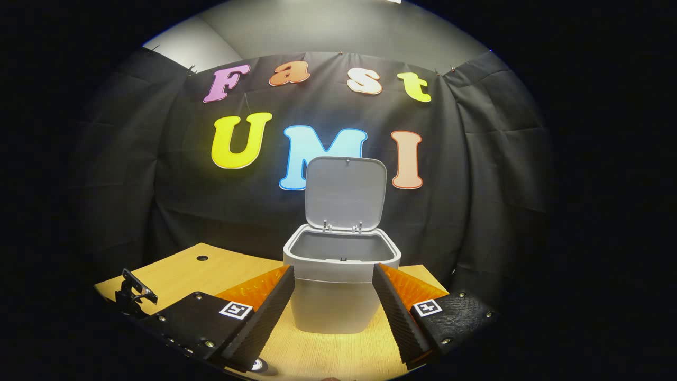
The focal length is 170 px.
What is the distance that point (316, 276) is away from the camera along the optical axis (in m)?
0.229

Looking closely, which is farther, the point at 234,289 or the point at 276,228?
the point at 276,228

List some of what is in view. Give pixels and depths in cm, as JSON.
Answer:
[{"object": "bin", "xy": [340, 286], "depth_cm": 23.1}, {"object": "lid", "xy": [346, 192], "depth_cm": 43.2}]

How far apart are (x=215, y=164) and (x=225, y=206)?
223 mm

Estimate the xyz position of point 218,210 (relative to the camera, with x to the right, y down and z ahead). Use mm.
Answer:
(-533, 84, 625)

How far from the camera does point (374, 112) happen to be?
695 millimetres

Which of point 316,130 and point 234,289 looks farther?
point 316,130

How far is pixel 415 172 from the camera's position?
721 mm

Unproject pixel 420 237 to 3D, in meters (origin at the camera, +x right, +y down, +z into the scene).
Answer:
(0.415, 0.239, 0.734)

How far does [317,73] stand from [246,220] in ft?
2.941

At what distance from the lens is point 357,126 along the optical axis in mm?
689

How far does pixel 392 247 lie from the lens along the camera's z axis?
0.996ft

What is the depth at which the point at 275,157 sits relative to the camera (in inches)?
26.08

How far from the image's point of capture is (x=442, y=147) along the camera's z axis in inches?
28.66

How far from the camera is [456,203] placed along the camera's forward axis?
2.418 feet

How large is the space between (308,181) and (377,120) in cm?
51.6

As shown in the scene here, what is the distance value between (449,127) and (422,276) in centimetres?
88.5

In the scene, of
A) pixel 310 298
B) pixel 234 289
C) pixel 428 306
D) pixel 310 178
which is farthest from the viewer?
pixel 310 178
